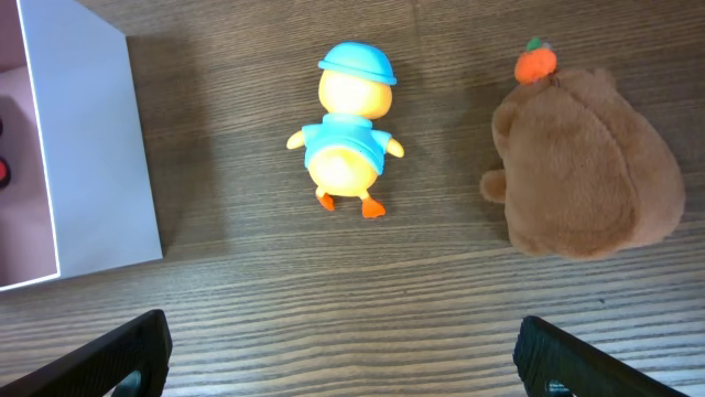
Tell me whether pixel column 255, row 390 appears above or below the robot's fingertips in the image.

Pixel column 255, row 390 appears below the robot's fingertips in the image.

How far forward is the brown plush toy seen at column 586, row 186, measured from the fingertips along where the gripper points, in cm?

That'd be 9.1cm.

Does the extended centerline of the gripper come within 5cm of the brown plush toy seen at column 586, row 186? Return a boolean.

false

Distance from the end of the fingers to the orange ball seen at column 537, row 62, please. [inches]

roughly 7.9in

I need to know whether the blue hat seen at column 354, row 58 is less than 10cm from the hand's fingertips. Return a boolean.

false

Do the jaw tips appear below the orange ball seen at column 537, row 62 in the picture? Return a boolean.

True.

